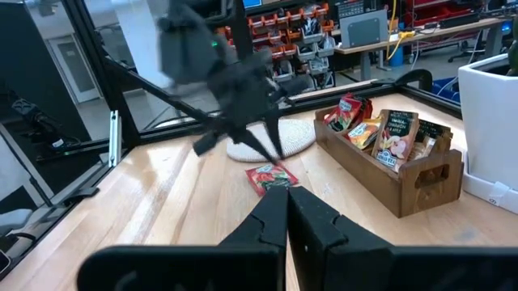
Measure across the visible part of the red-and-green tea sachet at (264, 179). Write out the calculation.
True span ≈ 6.6 cm
Edge pixels: (251, 184), (289, 171)
Span in pixels = √((289 - 251)² + (184 - 171)²) = 40 px
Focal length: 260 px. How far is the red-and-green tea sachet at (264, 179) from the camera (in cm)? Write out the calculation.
Depth = focal length · true span / span in pixels = 260 · 6.6 / 40 = 42.9 cm
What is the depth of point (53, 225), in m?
0.422
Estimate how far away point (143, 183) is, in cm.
50.0
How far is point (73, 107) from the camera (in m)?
2.665
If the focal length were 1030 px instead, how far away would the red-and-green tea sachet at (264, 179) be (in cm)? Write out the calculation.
Depth = focal length · true span / span in pixels = 1030 · 6.6 / 40 = 169.9 cm
